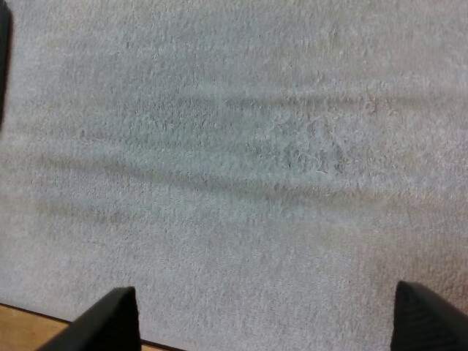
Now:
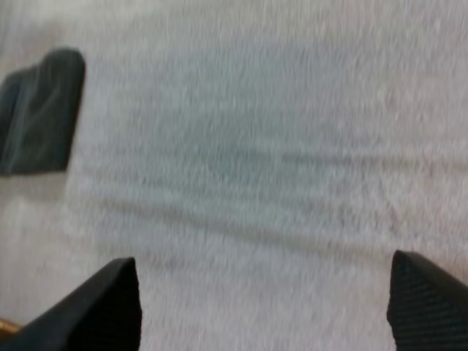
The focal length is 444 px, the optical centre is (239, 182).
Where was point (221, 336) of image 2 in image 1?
[171, 286]
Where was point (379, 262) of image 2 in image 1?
[325, 200]
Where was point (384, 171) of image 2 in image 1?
[329, 110]
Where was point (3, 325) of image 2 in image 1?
out of view
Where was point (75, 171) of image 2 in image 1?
[9, 128]
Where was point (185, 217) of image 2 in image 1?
[128, 169]
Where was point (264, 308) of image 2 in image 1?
[213, 255]
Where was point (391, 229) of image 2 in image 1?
[337, 167]
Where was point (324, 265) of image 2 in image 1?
[271, 208]
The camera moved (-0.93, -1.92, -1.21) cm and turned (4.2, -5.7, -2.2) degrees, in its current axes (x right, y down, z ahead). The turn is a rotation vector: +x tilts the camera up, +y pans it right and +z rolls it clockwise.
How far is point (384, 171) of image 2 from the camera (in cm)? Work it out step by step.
Match in image 1: (329, 110)
Lens distortion: small
With the camera's turn undone = (329, 110) rotated by (-4.2, 5.7, 2.2) degrees = (377, 146)
Shift in y = 146 - 171 = -25 px
Pixels from centre = 146 - 182 = -36 px
Depth = (focal length × move down - pixels from centre × move ahead) / shift = (444 × (-1.92) - (-36) × (-1.21)) / (-25) = (-852.48 - 43.56) / (-25) = -896.04 / (-25) = 35.8 cm
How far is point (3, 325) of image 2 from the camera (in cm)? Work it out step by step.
Match in image 1: out of view, so can't triangulate
Depth by eye ≈ 55.7 cm
